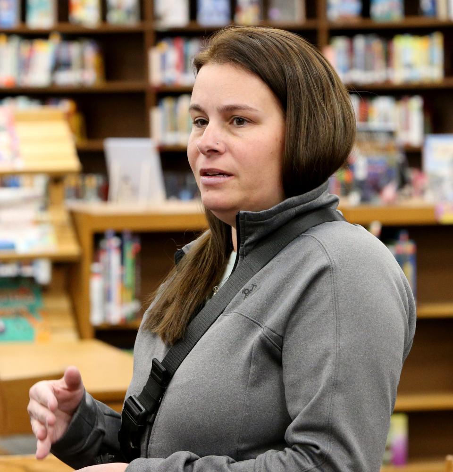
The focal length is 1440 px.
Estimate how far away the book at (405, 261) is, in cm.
591.4
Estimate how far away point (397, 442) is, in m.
5.930
